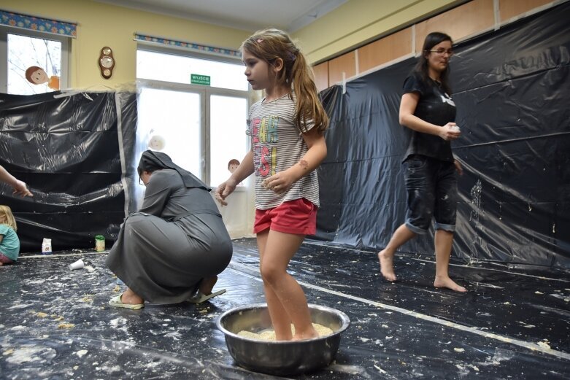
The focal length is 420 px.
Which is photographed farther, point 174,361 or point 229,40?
point 229,40

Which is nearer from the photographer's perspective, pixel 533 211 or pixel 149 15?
pixel 533 211

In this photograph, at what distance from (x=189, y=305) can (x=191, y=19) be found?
14.5ft

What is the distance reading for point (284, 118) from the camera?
4.11 ft

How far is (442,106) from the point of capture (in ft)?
7.23

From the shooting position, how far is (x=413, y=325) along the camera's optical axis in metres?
1.59

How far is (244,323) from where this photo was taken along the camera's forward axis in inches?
57.7

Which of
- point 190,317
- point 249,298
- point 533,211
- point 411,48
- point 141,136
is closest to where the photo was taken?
point 190,317

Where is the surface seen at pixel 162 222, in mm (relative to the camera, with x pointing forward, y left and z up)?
(2012, 585, -153)

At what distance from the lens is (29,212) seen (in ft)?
13.7

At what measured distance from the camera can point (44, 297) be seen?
213 centimetres

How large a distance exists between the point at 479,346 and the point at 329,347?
0.54 m

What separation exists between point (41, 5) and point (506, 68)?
4.63 m

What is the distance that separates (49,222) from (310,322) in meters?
3.87

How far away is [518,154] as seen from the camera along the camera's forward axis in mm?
3029

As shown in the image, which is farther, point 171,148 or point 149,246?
point 171,148

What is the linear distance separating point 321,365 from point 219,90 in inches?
191

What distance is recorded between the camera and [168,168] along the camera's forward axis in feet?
7.13

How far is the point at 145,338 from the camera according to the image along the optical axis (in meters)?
1.50

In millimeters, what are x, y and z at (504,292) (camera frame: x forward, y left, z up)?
(2080, -1083, -508)

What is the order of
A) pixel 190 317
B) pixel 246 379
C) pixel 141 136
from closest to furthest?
pixel 246 379 < pixel 190 317 < pixel 141 136

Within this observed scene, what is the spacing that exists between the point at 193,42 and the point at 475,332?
193 inches

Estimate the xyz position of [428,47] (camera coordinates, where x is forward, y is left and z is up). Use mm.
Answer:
(2230, -760, 756)
